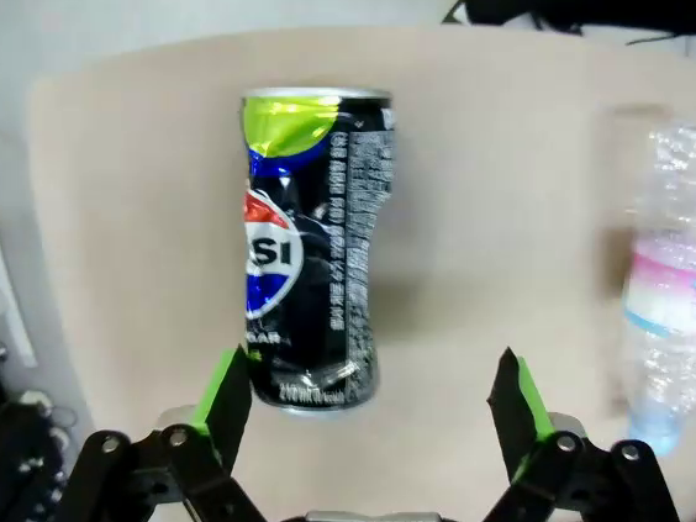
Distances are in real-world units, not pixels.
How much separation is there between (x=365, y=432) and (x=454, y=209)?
111 millimetres

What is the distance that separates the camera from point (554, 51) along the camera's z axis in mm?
177

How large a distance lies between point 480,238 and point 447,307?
0.034 meters

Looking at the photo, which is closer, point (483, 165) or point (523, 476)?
point (523, 476)

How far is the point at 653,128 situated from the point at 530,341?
0.135 meters

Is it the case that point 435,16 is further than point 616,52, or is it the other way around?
point 435,16

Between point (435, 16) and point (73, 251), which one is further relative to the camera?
point (435, 16)

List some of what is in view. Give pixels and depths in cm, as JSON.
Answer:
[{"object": "can", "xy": [310, 249], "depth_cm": 13.7}]

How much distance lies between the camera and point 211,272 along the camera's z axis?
17.5cm

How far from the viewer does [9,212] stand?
0.904 meters

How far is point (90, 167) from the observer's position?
158 millimetres

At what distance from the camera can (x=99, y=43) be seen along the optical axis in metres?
0.796

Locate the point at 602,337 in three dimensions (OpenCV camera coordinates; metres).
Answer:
(0.143, 0.043, 0.221)

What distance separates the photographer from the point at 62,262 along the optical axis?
16.3 centimetres

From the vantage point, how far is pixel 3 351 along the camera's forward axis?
0.987 m

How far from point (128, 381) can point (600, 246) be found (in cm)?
23.8

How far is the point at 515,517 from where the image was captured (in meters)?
0.072

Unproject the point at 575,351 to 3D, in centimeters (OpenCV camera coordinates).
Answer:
(12.3, 4.8, 21.8)
